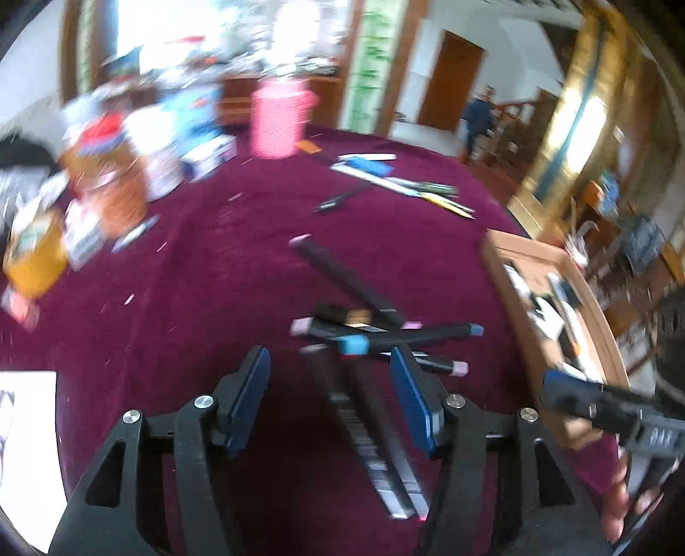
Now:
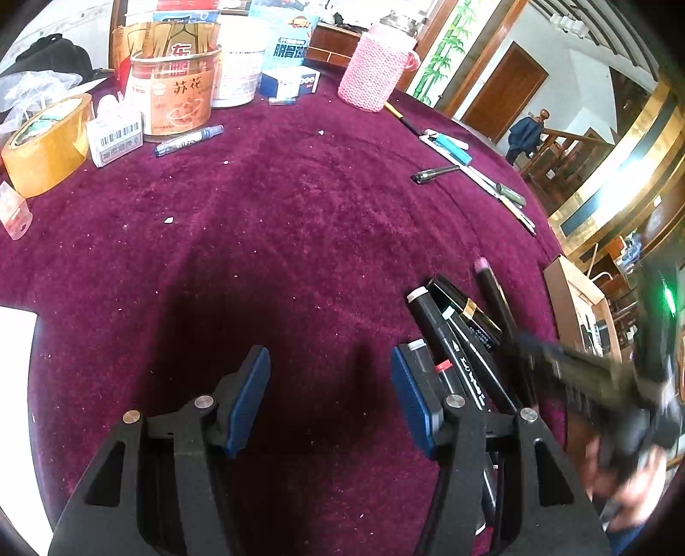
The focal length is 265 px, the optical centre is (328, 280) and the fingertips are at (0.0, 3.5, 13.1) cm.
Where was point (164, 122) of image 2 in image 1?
[113, 226]
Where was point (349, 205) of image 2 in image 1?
[259, 256]
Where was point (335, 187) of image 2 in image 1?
[245, 244]
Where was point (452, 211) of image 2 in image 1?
[364, 228]
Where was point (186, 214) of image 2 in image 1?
[138, 294]
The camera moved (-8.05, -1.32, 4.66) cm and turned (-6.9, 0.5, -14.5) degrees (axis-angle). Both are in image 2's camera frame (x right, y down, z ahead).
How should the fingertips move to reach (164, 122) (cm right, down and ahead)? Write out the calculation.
Match in image 1: (113, 226)
Lens distortion: too large to triangulate
Depth by eye ~ 16.0 cm
Right of the camera ~ -13.8 cm
Down from the camera ~ -13.3 cm
From the fingertips = (right, down, depth) - fingertips = (-13.8, -13.3, 16.0) - (0.0, 3.5, 13.1) = (-13.8, -16.8, 2.9) cm
Between the fingers? no
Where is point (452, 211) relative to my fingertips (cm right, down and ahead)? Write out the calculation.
Match in image 1: (364, 228)
Lens distortion: too large to triangulate
Depth by eye ~ 26.1 cm
Right of the camera ~ 13.6 cm
Down from the camera ~ -7.6 cm
From the fingertips = (right, down, depth) - fingertips = (13.6, -7.6, 26.1) - (0.0, 3.5, 13.1) = (13.6, -11.1, 13.0) cm
Between the fingers? no
